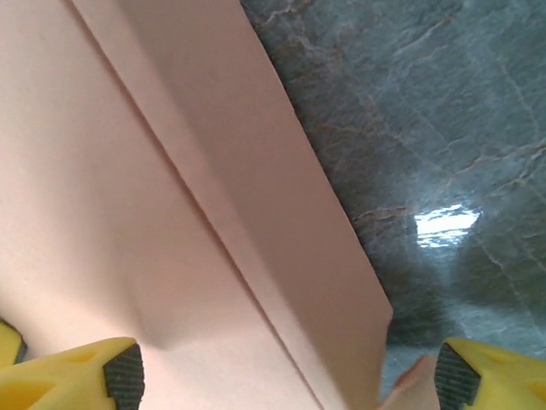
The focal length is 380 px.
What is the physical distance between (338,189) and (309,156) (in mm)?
13

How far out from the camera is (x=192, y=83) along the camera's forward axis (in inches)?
2.76

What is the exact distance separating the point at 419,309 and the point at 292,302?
50 millimetres

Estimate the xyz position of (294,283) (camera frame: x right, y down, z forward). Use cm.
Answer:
(0.4, 1.6, 7.9)

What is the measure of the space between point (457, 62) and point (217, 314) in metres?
0.07

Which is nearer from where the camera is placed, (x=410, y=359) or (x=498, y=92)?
(x=498, y=92)

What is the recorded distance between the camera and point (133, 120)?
67 mm

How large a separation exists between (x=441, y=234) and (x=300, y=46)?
57 millimetres

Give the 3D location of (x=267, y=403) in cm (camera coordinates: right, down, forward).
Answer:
(-0.1, 4.9, 9.4)

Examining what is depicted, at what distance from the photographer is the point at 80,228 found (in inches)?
3.56

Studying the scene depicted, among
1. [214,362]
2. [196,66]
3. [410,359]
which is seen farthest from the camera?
[410,359]

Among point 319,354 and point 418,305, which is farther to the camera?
point 418,305

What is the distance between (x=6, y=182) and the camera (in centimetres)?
9.5

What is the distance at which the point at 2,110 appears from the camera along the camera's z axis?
8.1 centimetres

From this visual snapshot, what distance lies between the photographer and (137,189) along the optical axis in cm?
7.5

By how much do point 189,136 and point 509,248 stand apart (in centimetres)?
7.7

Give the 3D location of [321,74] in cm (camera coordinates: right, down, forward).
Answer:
(1.1, -3.0, 8.8)

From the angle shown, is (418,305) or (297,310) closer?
(297,310)

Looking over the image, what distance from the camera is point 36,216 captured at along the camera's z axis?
9.6 cm

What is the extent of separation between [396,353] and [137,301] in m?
0.08

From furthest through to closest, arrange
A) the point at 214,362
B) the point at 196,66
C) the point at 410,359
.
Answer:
the point at 410,359, the point at 214,362, the point at 196,66

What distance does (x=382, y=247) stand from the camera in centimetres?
10.3

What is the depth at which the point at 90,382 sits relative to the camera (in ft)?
0.24
